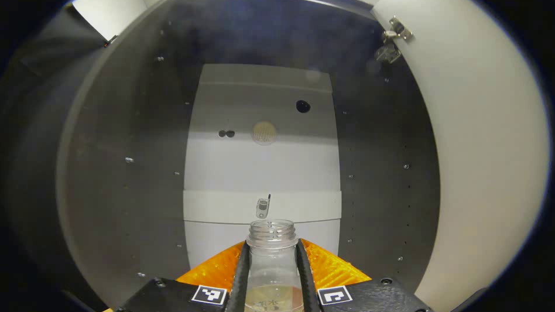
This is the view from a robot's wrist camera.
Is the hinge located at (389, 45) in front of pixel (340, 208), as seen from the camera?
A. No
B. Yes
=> B
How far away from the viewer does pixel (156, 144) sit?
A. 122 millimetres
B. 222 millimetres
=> B
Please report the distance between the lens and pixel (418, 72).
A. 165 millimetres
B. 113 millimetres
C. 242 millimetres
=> A
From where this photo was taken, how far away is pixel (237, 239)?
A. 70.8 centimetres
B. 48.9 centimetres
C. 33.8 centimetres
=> C
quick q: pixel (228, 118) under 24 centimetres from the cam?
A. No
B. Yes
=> A
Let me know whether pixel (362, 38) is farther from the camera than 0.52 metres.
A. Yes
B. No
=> B
